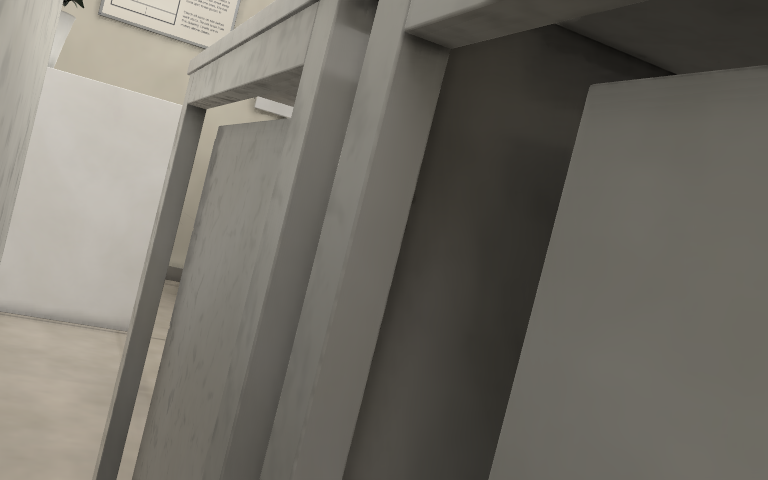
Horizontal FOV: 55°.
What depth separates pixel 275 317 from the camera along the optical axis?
1.678ft

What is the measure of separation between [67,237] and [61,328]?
0.931ft

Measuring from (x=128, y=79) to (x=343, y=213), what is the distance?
344.9 cm

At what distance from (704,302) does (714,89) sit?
76 mm

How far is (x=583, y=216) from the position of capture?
30.8cm

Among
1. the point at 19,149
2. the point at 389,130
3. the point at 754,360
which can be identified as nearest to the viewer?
the point at 754,360

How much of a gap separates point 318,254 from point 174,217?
74.8 cm

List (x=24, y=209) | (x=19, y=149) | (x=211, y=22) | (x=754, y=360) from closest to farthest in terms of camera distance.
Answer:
(x=754, y=360) → (x=19, y=149) → (x=24, y=209) → (x=211, y=22)

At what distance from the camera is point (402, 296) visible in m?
0.45

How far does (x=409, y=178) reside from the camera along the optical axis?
1.297ft

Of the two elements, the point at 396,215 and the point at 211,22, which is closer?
the point at 396,215

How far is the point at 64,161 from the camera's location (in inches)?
89.57

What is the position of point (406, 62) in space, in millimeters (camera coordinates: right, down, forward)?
(12, -93, 387)

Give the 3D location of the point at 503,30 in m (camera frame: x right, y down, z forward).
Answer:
(0.055, -0.096, 0.337)

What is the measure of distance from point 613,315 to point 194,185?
361.4 centimetres

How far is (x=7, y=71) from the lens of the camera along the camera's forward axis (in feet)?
1.78

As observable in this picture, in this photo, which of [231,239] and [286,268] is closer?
[286,268]

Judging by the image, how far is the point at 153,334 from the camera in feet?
8.09

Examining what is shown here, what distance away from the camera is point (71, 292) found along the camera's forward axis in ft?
7.64

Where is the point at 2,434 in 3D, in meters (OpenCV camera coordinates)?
(-0.708, 0.361, 1.369)

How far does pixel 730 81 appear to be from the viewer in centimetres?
25.3

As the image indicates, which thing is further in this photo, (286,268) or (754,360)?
(286,268)

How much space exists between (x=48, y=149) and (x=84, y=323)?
55.7cm
